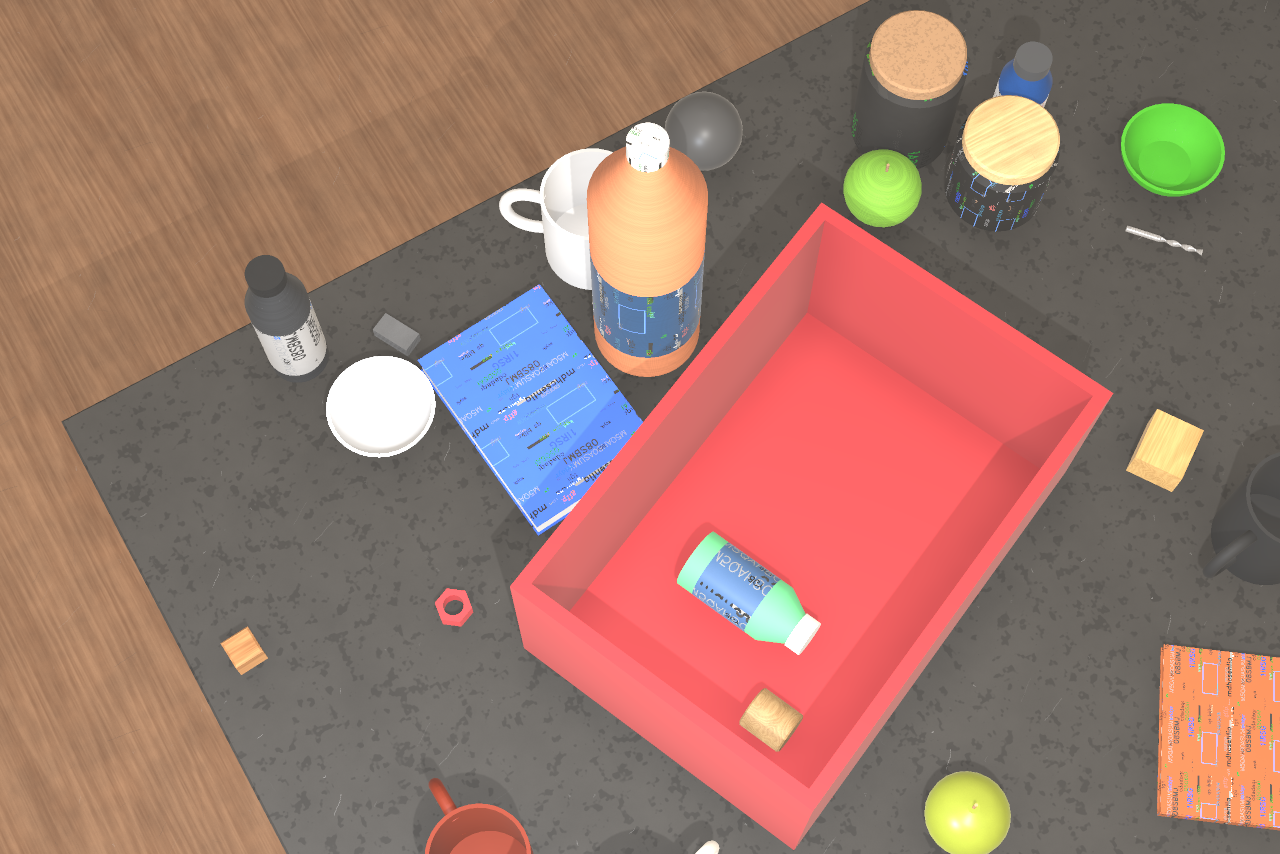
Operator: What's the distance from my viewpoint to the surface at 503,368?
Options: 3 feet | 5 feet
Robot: 5 feet
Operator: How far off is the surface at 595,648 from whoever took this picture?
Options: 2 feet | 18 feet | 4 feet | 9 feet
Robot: 4 feet
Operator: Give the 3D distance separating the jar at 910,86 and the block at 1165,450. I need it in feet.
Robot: 1 foot.
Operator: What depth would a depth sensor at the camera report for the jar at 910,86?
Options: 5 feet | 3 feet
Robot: 5 feet
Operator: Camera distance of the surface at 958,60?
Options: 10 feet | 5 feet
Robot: 5 feet
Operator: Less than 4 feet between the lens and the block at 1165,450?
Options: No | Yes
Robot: No
